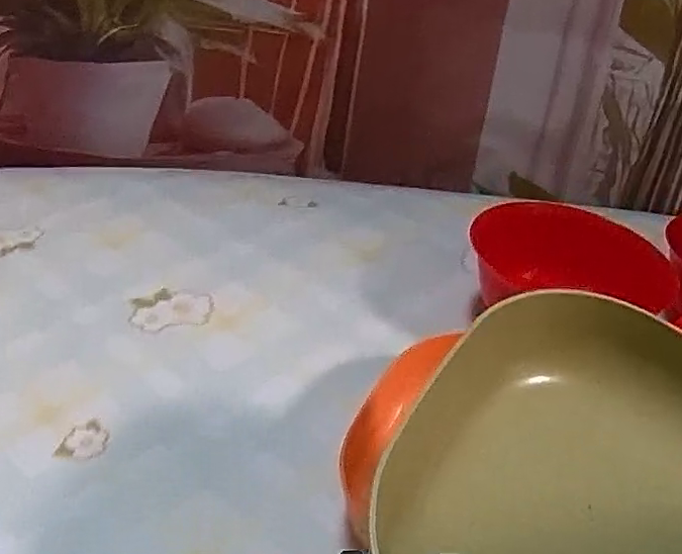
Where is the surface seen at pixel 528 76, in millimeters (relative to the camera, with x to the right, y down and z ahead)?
(155, -173, 613)

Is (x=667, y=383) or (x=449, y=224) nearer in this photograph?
(x=667, y=383)

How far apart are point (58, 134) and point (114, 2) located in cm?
13.0

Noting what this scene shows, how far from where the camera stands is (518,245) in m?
0.44

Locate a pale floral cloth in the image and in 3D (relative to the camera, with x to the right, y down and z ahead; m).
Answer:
[6, 417], at (-0.158, 0.061, 0.328)

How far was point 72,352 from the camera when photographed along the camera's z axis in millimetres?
371

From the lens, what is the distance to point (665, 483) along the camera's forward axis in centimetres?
20.6

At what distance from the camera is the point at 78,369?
0.36 metres

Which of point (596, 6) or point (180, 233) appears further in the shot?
point (596, 6)

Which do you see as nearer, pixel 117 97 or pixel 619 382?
pixel 619 382

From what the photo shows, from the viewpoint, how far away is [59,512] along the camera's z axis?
0.28m

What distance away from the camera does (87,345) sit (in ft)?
1.23

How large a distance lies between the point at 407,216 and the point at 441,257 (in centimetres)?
5.6

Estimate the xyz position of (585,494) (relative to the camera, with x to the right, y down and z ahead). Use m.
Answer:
(0.069, 0.061, 0.200)

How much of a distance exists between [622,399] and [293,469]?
15.1 centimetres

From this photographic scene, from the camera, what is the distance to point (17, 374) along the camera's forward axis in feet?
1.16

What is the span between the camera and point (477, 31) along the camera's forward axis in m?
0.59

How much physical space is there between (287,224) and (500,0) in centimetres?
26.2
